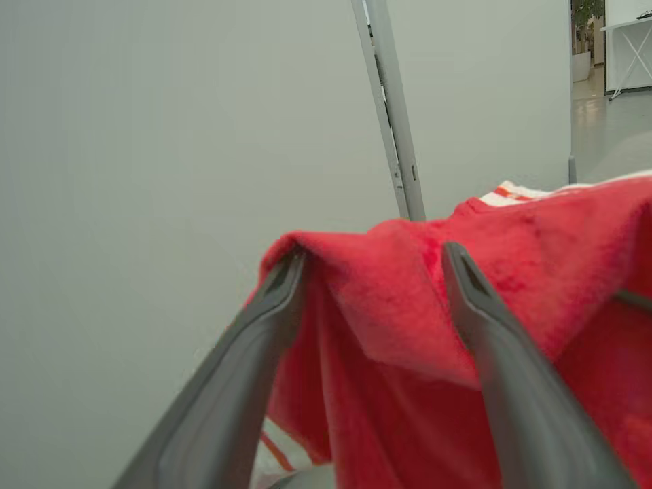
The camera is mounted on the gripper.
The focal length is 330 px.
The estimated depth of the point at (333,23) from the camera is 55.9 cm.
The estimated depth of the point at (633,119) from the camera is 237.9 cm.
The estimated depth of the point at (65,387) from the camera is 44.6 cm.
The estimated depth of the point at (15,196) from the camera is 38.2 cm.
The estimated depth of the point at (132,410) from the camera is 49.8 cm.
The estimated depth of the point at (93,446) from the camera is 47.6 cm.
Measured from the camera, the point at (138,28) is 40.8 cm away.
